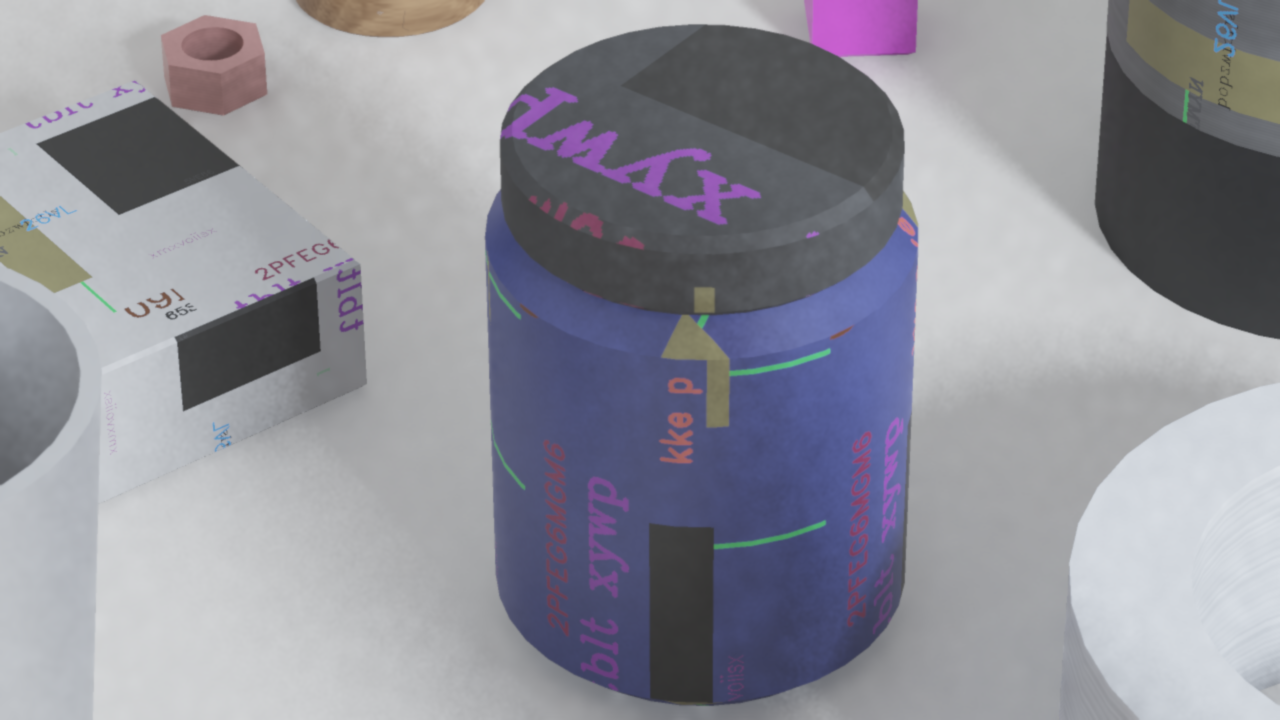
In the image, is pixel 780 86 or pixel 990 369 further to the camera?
pixel 990 369

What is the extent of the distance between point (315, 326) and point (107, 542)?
0.179 ft

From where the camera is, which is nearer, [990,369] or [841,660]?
[841,660]

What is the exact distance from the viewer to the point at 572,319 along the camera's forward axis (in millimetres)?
672

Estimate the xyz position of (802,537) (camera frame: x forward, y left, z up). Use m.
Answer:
(0.692, -0.026, -0.028)

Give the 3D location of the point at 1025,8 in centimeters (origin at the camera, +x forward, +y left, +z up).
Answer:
(88.9, -7.9, 7.2)

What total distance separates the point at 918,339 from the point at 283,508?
124 mm

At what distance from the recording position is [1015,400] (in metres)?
0.783

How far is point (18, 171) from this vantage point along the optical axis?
2.600 ft

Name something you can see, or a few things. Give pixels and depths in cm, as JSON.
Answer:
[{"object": "jar", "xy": [701, 362], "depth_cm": 66.6}]

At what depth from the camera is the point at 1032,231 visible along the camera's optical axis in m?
0.825

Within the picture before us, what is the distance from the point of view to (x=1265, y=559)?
700 mm

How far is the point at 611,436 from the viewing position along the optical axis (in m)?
0.679

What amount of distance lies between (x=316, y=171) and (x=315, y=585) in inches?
4.96

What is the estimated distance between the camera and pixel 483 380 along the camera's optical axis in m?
0.788

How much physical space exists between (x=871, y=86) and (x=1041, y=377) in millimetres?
114

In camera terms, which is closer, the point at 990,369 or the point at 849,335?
the point at 849,335

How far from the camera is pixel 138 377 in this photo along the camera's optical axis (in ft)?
2.460
